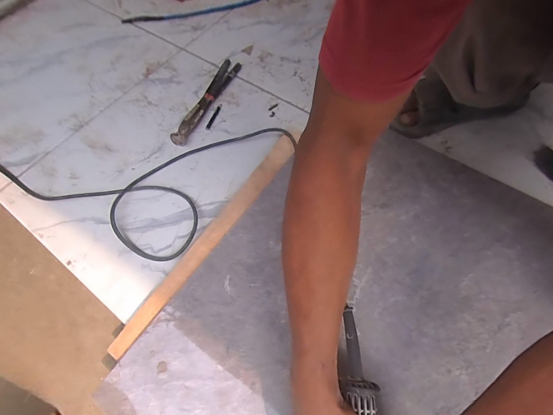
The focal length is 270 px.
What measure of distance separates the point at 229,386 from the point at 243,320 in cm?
7.8

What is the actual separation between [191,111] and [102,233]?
28.9cm

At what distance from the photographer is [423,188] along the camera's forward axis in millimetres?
450

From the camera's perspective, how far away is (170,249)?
1.482ft

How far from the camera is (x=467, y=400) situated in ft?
1.08

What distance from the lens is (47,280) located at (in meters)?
0.46

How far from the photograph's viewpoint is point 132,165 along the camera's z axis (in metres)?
0.53

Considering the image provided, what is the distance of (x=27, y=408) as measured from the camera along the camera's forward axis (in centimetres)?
44.8

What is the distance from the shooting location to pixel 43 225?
47.8cm

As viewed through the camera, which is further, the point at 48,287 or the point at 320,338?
the point at 48,287

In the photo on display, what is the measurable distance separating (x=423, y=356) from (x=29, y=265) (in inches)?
25.25

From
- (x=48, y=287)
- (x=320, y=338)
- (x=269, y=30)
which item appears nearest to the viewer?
(x=320, y=338)

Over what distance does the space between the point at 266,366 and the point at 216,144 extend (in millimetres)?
387

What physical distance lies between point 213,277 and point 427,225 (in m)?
0.33

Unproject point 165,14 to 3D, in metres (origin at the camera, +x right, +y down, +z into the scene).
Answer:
(-0.296, -0.516, 0.727)

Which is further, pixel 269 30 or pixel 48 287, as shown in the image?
pixel 269 30

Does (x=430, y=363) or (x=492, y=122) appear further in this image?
(x=492, y=122)

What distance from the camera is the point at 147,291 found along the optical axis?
16.85 inches

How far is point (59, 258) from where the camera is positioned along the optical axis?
0.45m

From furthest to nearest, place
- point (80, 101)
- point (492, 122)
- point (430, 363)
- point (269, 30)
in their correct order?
1. point (269, 30)
2. point (80, 101)
3. point (492, 122)
4. point (430, 363)

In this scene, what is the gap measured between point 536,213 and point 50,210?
81.7 centimetres

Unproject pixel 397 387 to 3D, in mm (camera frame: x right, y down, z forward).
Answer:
(148, 220, 333)

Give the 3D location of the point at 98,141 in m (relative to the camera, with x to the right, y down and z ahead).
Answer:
(-0.360, -0.133, 0.553)
